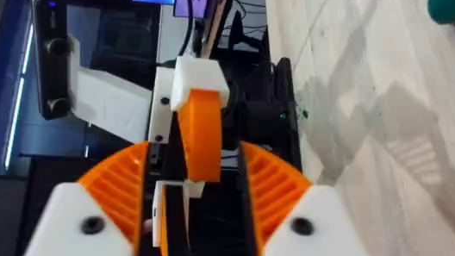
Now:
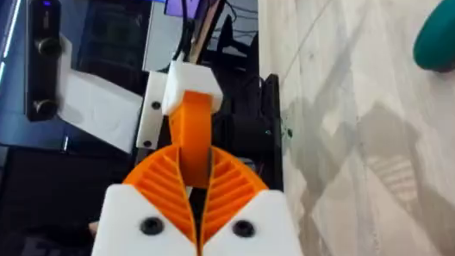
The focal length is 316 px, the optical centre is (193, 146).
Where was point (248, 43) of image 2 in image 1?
[259, 37]
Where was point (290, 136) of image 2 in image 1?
[306, 117]
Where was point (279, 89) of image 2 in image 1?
[292, 72]
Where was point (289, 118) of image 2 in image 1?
[304, 99]
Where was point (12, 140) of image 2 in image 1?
[35, 150]
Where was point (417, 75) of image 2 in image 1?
[433, 31]
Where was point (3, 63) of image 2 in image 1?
[22, 79]
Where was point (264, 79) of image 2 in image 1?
[275, 64]
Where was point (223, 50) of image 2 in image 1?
[234, 47]
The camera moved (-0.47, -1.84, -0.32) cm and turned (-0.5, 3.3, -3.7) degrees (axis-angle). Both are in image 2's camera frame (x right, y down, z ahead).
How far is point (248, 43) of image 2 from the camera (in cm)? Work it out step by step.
Same point in image 1: (259, 37)
Lens distortion: small
With the camera's turn undone = (259, 37) rotated by (0.5, -3.3, 3.7) degrees = (247, 39)
Shift in y = 39 - 43 = -4 px, too small to triangulate
Depth by eye: about 211.1 cm
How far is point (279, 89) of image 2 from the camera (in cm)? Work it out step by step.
Same point in image 1: (292, 72)
Lens distortion: small
With the camera's turn undone = (292, 72) rotated by (0.5, -3.3, 3.7) degrees = (277, 76)
Shift in y = 76 - 89 = -13 px
Pixels from centre = 76 - 146 = -70 px
Depth = (focal length * move down - pixels from centre * move ahead) / shift = (316 * (-1.84) - (-70) * (-0.32)) / (-13) = (-581.44 - 22.4) / (-13) = -603.84 / (-13) = 46.4 cm
